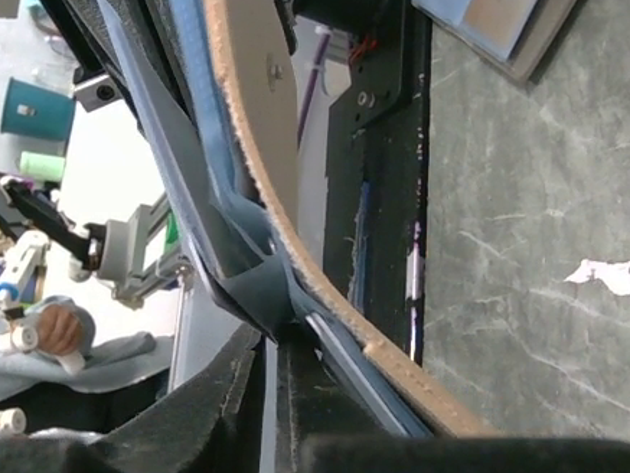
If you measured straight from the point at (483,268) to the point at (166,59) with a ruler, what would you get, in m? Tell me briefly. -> ~0.217m
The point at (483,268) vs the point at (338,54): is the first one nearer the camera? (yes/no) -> Yes.
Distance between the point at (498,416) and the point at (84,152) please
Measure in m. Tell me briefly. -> 2.612m
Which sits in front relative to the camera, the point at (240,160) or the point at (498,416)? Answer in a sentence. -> The point at (240,160) is nearer.
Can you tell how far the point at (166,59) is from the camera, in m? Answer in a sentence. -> The point at (166,59) sits about 0.158m away.
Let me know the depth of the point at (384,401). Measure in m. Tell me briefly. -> Roughly 0.103m.
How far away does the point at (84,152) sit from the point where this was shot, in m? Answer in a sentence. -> I'd say 2.636m.
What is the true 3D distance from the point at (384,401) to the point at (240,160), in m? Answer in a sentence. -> My estimate is 0.050m.
